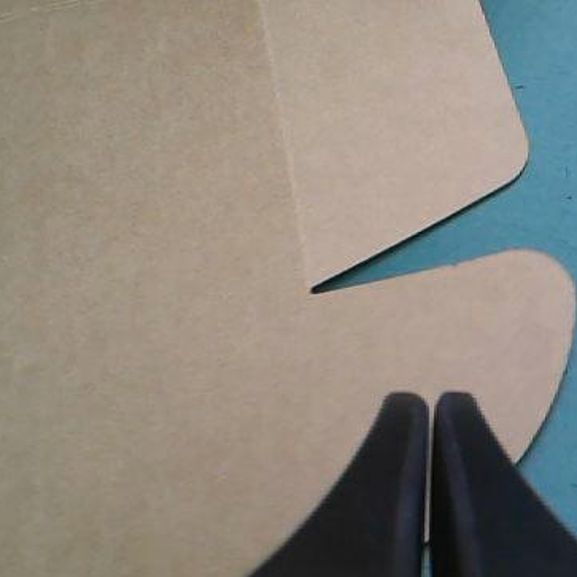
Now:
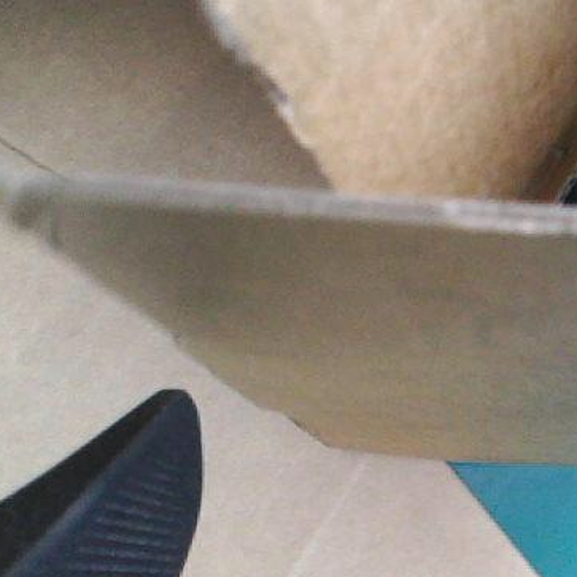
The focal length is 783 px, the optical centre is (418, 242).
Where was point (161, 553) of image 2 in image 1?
on the gripper
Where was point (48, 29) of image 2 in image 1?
out of view
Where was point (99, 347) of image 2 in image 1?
[212, 42]
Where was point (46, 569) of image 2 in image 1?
on the gripper
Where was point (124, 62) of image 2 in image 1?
out of view
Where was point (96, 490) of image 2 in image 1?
on the gripper
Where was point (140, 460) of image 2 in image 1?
on the gripper
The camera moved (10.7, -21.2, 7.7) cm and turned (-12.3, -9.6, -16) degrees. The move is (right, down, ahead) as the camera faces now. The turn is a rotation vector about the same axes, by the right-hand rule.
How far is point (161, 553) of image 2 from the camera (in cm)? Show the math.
Match in image 1: it moves with the camera, so can't triangulate
Depth by eye: about 10.6 cm
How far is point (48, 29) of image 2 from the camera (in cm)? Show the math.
Match in image 1: out of view, so can't triangulate
Depth by eye: about 29.4 cm
